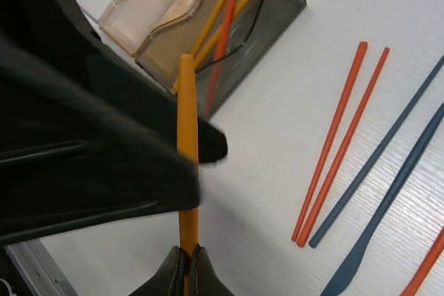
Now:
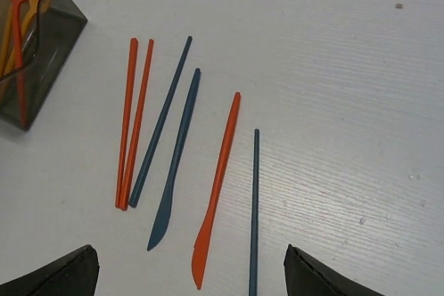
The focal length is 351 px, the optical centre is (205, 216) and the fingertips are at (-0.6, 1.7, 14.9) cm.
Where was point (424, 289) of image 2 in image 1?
out of view
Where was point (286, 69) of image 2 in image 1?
out of view
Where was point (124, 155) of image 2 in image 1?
[314, 187]
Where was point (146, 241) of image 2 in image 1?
[319, 291]
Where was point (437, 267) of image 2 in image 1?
out of view
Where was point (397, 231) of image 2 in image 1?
out of view
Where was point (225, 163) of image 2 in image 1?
out of view
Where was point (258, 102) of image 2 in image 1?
out of view
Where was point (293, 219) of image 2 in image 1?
out of view
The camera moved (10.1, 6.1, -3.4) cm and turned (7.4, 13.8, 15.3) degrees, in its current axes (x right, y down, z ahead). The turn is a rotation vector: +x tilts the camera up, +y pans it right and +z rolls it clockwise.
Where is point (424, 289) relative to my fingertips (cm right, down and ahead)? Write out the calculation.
In image 1: out of view, so can't triangulate
Depth by eye ≈ 26.5 cm
Right of the camera ≈ 16.8 cm
Down from the camera ≈ 5.6 cm
Offset = (right, down, depth) - fingertips = (16.8, 5.6, 26.5) - (-0.6, 1.7, 14.9) = (17.4, 3.9, 11.6) cm
If I closed now, would that point be between the fingertips? no
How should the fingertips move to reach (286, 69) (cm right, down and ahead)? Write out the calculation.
In image 1: out of view, so can't triangulate
Depth by eye ≈ 32.8 cm
Right of the camera = (x - centre x) · depth / focal length = (286 - 205) · 32.8 / 351 = 7.6 cm
Down from the camera = (y - centre y) · depth / focal length = (69 - 216) · 32.8 / 351 = -13.7 cm
Offset = (right, down, depth) - fingertips = (7.6, -13.7, 32.8) - (-0.6, 1.7, 14.9) = (8.2, -15.4, 17.9) cm
If I closed now, would that point be between the fingertips? no
